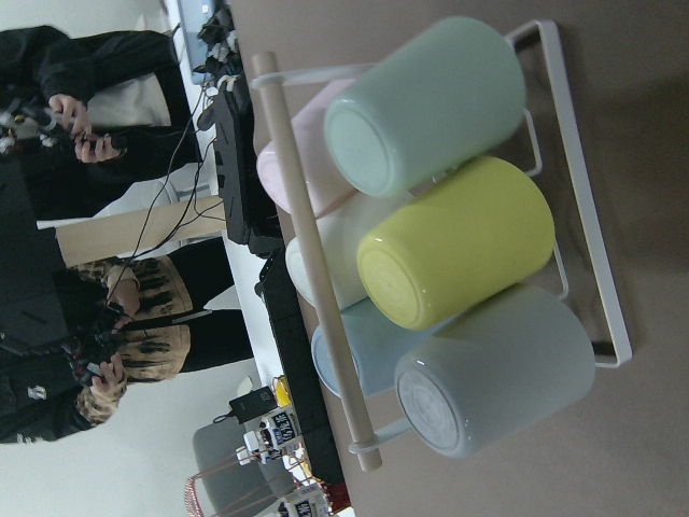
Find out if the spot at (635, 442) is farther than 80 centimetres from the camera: No.
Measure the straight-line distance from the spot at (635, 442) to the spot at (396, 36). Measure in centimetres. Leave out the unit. 35.0
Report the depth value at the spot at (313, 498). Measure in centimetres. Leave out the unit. 88.7
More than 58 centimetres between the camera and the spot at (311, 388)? Yes.
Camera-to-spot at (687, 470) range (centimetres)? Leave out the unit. 31.1
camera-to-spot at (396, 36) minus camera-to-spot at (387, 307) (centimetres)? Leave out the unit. 15.4
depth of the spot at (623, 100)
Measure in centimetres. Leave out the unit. 27.6
